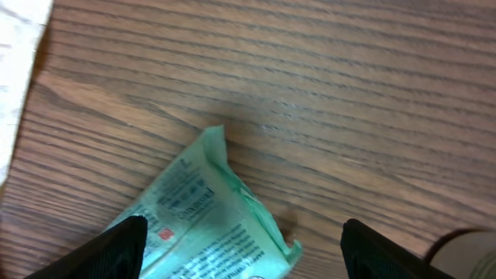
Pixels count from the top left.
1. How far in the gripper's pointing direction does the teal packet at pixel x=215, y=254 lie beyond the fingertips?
0.015 metres.
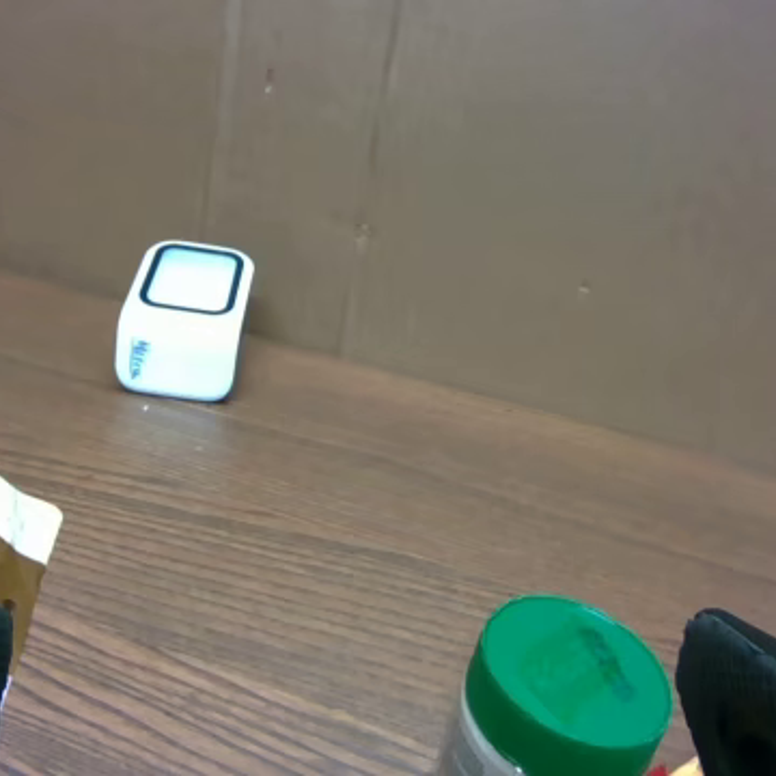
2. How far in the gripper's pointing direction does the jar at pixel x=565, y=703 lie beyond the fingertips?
0.084 metres.
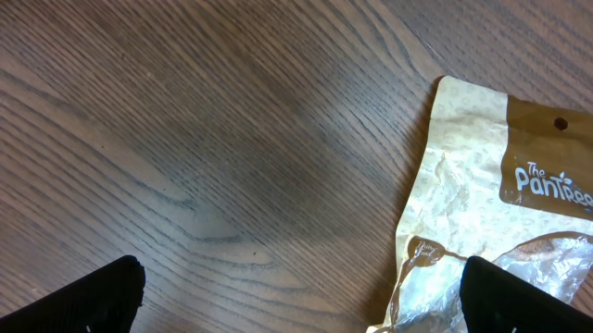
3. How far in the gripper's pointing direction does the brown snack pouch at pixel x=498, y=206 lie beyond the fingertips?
0.096 metres.
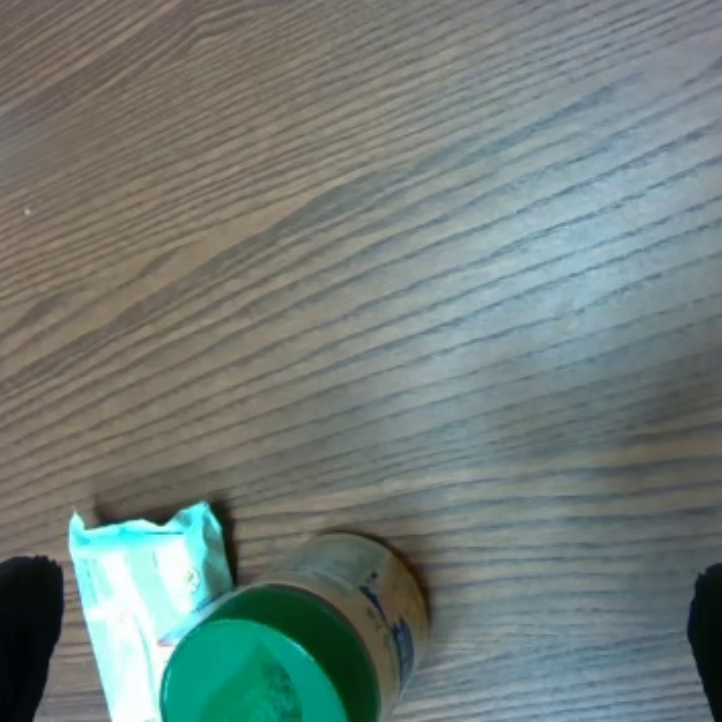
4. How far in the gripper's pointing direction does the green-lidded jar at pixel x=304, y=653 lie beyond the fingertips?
0.062 metres.
